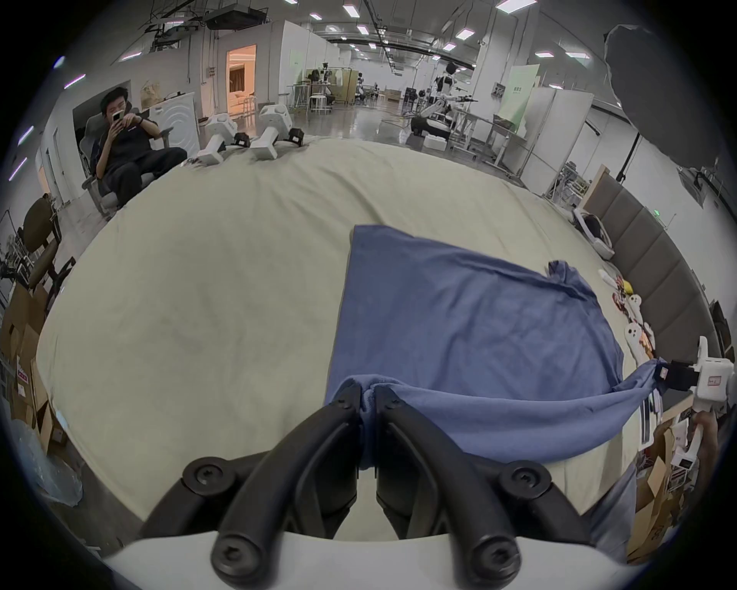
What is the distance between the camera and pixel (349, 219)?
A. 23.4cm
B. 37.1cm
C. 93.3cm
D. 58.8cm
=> B. 37.1cm
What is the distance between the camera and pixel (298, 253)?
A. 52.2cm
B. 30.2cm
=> B. 30.2cm
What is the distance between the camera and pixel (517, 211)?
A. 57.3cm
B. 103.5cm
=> A. 57.3cm
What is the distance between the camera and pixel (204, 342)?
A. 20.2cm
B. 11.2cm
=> A. 20.2cm
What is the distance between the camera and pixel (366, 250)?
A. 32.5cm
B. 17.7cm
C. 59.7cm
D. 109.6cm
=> A. 32.5cm
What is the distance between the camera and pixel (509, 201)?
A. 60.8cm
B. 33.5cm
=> A. 60.8cm
